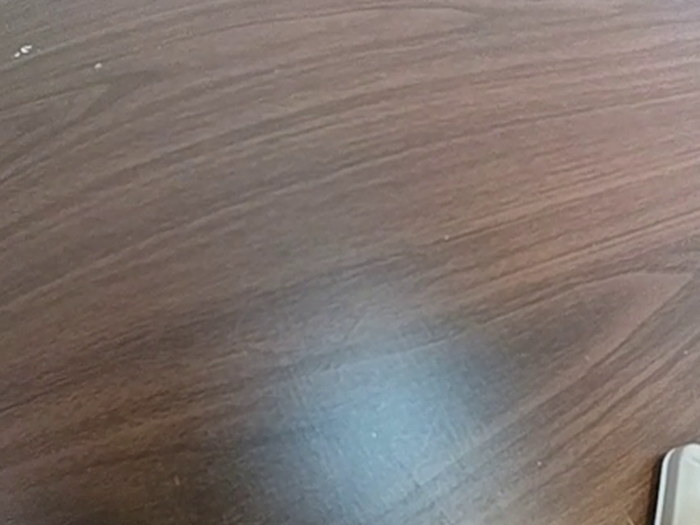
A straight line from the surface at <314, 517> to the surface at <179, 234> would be 11.8cm long.
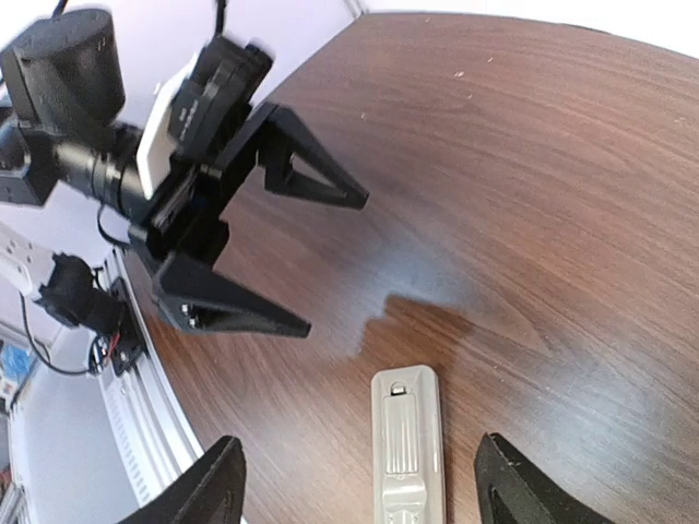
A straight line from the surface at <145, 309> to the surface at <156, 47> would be 44.8cm long.
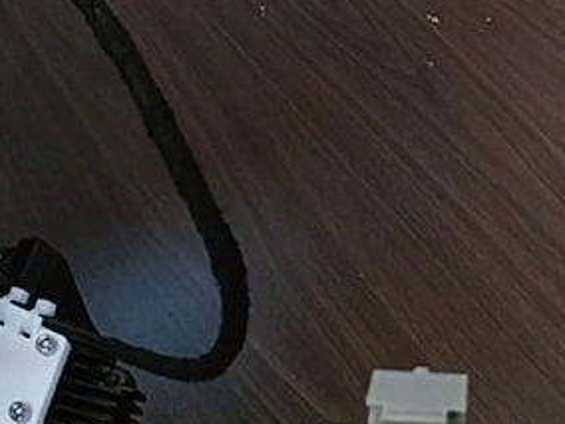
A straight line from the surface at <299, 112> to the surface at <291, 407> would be 20.8cm long.
